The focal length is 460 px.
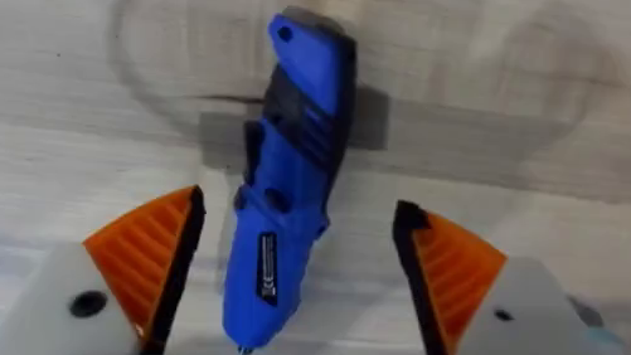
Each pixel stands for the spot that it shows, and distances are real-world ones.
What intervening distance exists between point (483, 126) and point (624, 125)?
0.269 ft

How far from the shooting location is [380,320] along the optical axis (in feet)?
1.10

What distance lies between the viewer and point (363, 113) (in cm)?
26.6

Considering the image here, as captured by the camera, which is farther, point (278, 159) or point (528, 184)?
point (528, 184)

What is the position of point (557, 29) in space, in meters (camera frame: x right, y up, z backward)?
(0.127, 0.078, -0.251)

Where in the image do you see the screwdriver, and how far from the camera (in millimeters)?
[290,194], 242 millimeters

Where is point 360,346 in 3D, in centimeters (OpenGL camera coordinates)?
(3.4, -12.8, -34.6)

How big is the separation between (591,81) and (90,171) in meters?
0.29

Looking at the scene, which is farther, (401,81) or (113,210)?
(113,210)

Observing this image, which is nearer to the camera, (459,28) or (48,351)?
(48,351)

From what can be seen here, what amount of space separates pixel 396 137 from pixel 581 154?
11.2 centimetres

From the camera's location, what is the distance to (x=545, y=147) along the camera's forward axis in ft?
0.92

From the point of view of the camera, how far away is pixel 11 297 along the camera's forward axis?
31.3cm

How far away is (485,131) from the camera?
275mm

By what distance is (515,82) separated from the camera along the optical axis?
10.35 inches

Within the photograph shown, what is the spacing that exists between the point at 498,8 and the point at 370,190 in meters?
0.12

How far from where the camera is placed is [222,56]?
0.25 meters

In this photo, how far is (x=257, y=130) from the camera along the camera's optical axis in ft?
0.79
